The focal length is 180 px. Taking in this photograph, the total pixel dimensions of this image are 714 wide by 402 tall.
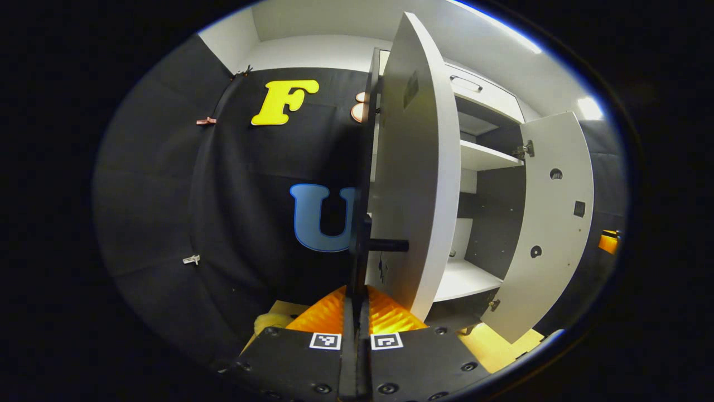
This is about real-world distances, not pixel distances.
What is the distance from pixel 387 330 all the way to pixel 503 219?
2.172ft

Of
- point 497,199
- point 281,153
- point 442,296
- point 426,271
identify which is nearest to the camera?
point 426,271

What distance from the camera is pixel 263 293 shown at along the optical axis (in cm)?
70.6

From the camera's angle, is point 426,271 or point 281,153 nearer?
point 426,271

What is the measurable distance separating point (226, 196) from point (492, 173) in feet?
3.649

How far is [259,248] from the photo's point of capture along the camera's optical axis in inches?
27.02

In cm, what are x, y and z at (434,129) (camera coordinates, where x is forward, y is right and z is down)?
(9.2, 4.4, -5.0)

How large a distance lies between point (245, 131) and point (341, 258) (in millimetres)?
777

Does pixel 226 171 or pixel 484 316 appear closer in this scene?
pixel 484 316

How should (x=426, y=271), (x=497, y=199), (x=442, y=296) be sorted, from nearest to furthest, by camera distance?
(x=426, y=271) < (x=442, y=296) < (x=497, y=199)

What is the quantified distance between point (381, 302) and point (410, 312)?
2.3cm

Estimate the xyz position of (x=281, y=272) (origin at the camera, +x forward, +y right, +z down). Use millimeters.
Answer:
(718, -363, 354)

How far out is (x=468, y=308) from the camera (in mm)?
549

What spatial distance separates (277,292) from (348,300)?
0.845 m

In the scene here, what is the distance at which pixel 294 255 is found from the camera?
72.3 centimetres

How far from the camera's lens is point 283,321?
485 millimetres

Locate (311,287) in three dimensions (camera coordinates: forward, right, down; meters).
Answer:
(0.751, -0.233, 0.447)

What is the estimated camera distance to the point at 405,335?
60mm

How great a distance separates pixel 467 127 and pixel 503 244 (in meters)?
0.533

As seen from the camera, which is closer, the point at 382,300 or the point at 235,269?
the point at 382,300

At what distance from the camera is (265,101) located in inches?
24.39

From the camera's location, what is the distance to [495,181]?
1.833ft

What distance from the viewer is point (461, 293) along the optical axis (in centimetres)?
41.7
